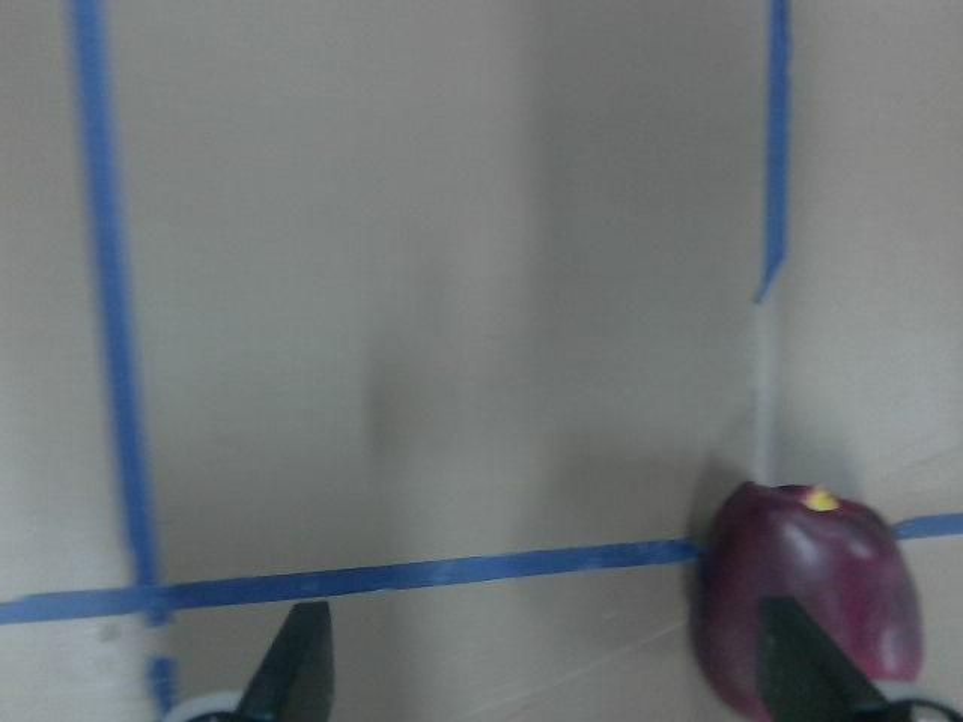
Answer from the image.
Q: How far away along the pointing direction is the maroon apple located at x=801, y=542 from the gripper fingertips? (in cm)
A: 9.2cm
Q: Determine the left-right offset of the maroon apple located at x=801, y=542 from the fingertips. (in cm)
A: Right by 10.1cm
